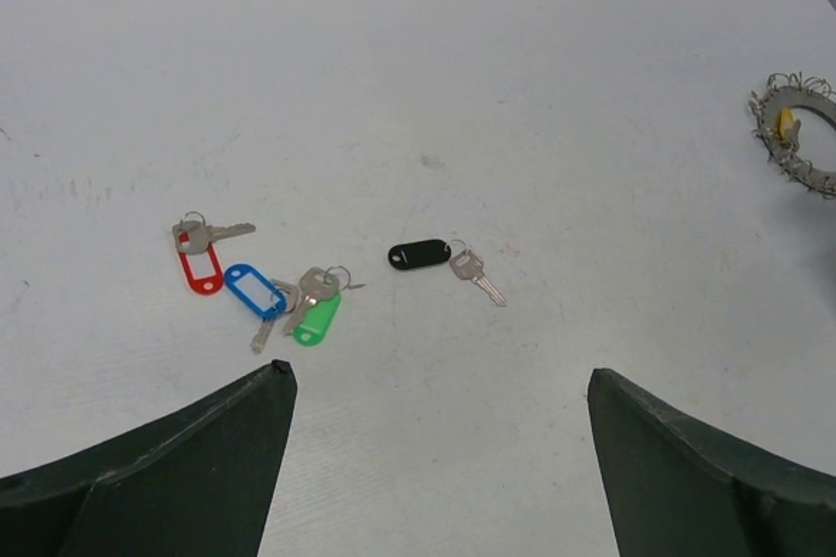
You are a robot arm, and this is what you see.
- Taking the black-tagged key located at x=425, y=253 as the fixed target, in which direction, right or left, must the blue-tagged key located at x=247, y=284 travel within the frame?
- Right.
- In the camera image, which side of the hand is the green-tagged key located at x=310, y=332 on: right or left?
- Left.
